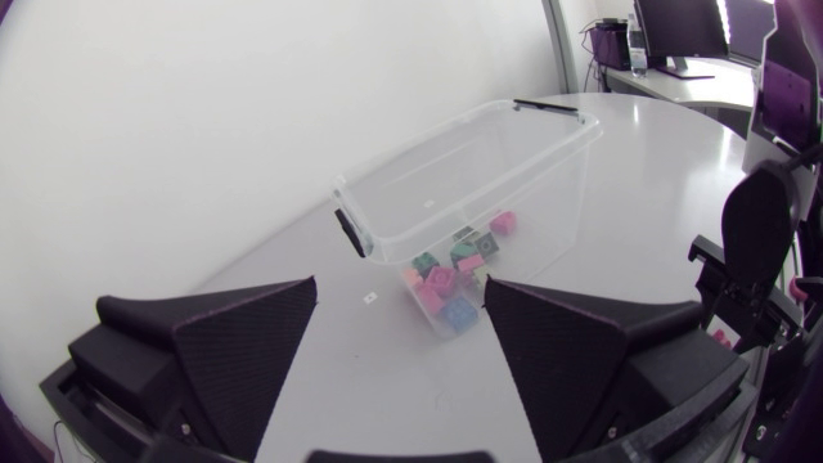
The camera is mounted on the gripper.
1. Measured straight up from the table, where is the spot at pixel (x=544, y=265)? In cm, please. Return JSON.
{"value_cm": 0.0}
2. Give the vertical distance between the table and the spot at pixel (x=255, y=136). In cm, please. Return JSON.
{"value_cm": 23.2}
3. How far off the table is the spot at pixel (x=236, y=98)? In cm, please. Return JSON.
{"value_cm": 33.4}
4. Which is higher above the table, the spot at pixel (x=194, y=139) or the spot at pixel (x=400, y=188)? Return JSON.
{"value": "spot at pixel (x=194, y=139)"}
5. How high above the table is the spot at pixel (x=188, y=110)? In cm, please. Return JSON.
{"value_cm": 36.6}
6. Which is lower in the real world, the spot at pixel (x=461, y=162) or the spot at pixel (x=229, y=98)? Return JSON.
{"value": "spot at pixel (x=461, y=162)"}
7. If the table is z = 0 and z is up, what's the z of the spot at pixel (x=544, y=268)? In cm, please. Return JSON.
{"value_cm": 0.0}
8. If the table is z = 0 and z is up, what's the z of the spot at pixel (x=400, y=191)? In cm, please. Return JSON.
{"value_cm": 12.1}
